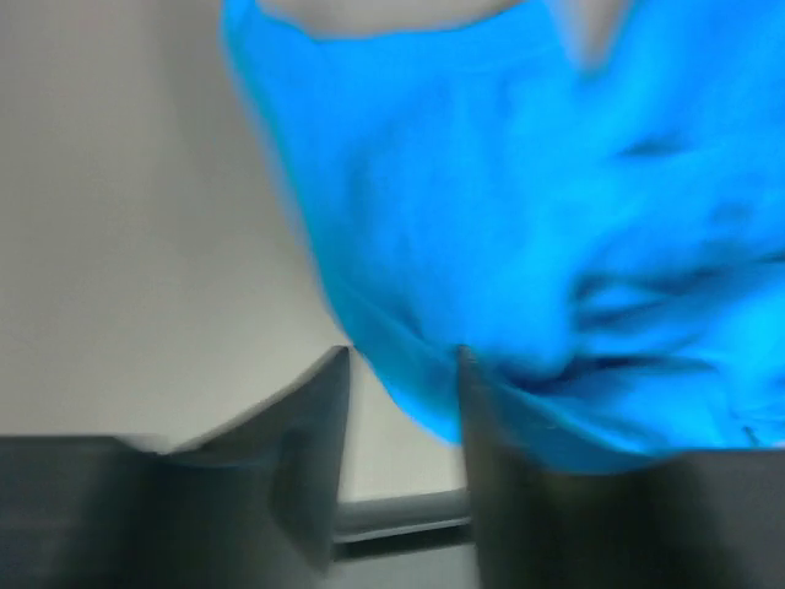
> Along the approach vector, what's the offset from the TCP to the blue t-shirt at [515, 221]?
3.4 inches.
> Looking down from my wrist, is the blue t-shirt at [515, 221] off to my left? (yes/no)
No.
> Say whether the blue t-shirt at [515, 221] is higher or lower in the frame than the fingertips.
Higher.
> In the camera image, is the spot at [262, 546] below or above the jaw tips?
Below.
